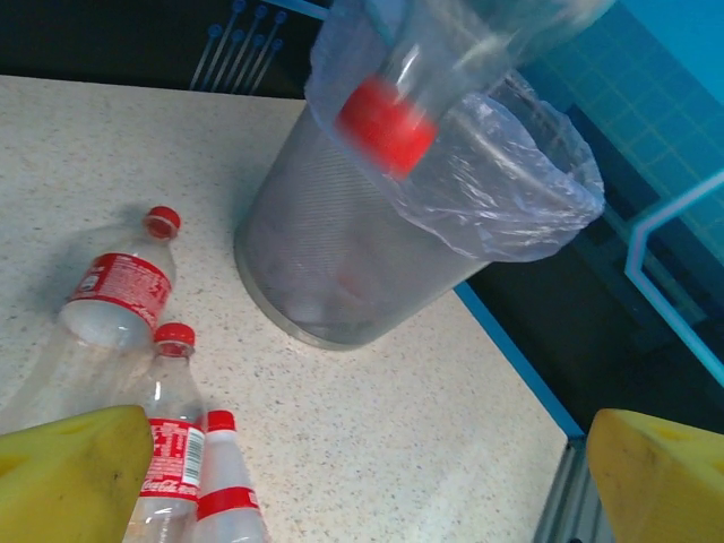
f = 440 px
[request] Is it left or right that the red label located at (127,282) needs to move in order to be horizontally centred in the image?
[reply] right
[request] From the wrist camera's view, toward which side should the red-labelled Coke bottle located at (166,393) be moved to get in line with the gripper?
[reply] right
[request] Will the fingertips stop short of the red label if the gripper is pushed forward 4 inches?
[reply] yes
